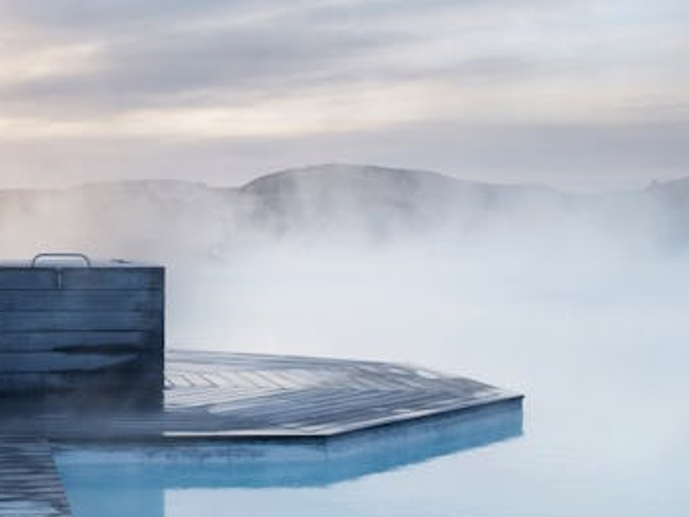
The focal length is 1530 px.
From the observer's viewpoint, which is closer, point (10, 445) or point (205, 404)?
point (10, 445)

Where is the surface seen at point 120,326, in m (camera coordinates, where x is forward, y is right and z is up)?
(12.80, -1.88, -0.58)

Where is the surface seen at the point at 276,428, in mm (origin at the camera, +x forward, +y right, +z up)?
(11444, -507, -1260)

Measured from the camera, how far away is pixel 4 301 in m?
12.5

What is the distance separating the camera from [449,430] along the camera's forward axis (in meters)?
13.0

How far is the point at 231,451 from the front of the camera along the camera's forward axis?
10.9 m

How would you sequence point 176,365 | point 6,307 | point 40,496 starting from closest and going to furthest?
1. point 40,496
2. point 6,307
3. point 176,365

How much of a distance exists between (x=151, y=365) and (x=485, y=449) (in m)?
2.82

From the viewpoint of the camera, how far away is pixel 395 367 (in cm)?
1631

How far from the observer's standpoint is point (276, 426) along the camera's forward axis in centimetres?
1155

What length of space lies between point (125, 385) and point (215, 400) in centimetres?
77

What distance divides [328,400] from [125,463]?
293 cm

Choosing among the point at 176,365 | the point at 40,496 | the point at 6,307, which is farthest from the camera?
the point at 176,365

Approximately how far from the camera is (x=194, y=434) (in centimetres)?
1089

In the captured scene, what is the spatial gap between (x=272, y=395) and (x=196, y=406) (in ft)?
3.67

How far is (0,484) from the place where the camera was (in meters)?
8.92

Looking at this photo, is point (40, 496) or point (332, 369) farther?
point (332, 369)

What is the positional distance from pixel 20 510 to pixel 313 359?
8.55 metres

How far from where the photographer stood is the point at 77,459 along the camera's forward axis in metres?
10.6

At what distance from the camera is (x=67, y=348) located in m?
12.7

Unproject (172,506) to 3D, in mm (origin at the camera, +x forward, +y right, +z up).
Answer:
(9999, -1116, -1624)

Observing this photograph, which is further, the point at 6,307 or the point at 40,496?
the point at 6,307

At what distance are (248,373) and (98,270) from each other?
9.09 ft
